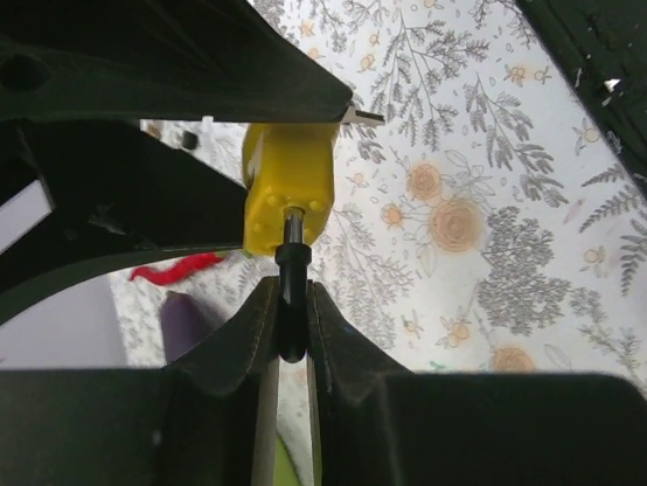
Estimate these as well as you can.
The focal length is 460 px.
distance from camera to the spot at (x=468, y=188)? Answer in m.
0.335
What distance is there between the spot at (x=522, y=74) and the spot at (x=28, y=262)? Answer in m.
0.305
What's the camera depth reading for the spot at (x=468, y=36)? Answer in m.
0.331
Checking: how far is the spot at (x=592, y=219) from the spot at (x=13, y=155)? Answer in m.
0.299
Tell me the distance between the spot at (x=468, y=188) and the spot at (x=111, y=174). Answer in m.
0.248
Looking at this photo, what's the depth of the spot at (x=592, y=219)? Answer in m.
0.283
